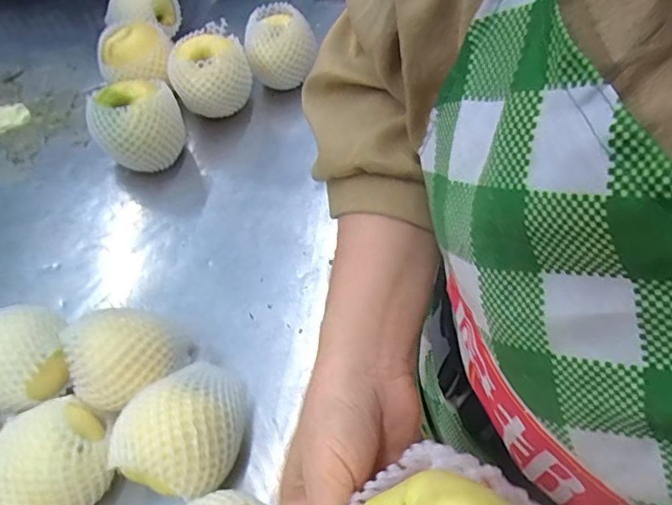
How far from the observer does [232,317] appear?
20.42 inches

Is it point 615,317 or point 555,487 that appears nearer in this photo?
point 615,317

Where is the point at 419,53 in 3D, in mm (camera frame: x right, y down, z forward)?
(38, -90, 235)

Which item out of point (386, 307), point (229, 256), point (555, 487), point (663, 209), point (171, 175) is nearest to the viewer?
point (663, 209)

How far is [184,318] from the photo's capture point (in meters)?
0.513

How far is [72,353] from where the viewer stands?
0.408 m

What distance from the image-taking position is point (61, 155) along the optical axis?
630 millimetres

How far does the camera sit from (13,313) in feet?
1.420

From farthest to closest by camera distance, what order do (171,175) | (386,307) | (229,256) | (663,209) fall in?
(171,175), (229,256), (386,307), (663,209)

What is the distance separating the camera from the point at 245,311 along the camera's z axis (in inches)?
20.57

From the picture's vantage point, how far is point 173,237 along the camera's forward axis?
565 mm

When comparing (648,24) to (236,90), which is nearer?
(648,24)

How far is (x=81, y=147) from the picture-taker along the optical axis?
0.636m

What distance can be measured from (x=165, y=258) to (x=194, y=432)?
0.743 feet

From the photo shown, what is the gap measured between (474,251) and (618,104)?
3.03 inches

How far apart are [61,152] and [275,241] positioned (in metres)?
0.295

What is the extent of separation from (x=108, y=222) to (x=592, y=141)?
53.8 centimetres

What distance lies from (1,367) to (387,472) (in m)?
0.342

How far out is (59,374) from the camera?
17.11 inches

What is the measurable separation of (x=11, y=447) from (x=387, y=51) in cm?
37.2

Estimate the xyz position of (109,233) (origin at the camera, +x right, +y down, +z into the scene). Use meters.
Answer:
(-0.246, -0.021, 0.565)

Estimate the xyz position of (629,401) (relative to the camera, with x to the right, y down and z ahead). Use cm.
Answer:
(9.5, 4.8, 16.8)

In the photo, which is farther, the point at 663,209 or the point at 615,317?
the point at 615,317
